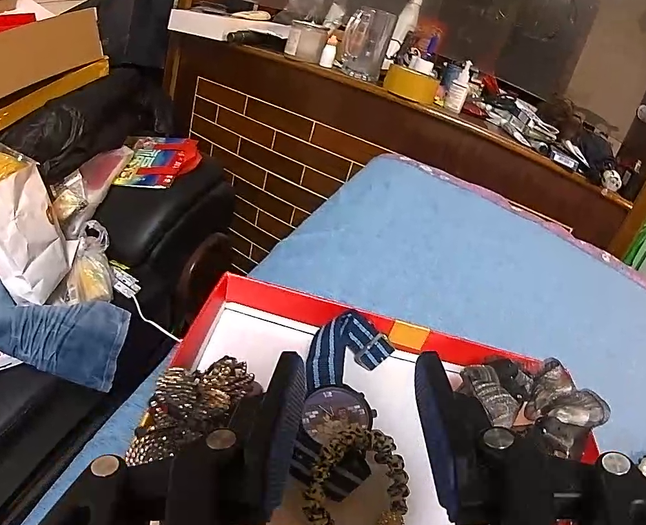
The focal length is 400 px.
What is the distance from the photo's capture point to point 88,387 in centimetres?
56.7

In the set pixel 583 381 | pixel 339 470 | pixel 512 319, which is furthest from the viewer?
pixel 512 319

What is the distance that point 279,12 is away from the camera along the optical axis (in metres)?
0.930

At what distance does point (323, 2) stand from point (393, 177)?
0.660 metres

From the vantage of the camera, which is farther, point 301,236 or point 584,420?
point 301,236

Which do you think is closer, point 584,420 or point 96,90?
point 584,420

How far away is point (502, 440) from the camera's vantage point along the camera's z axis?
0.238ft

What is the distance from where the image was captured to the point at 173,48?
94.3 cm

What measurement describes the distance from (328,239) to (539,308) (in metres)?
0.234

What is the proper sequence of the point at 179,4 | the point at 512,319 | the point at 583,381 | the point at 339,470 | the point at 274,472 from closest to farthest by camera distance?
the point at 274,472 < the point at 339,470 < the point at 583,381 < the point at 512,319 < the point at 179,4

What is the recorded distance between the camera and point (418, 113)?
71.6cm

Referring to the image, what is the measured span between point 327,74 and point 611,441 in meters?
0.767

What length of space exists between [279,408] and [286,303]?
16.0cm

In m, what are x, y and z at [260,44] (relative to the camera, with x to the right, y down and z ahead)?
(-0.152, -0.494, 0.801)

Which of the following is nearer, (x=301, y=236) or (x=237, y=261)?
(x=301, y=236)

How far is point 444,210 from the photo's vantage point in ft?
1.649

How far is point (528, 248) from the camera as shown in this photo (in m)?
0.483

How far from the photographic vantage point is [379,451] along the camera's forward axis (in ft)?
0.587

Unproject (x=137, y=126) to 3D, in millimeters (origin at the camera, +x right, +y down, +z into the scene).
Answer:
(-463, -330, 866)

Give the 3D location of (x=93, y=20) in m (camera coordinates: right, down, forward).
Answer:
(-0.507, -0.509, 0.628)

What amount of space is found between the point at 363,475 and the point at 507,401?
0.273 feet

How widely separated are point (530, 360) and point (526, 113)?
654mm

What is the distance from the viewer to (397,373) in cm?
24.9
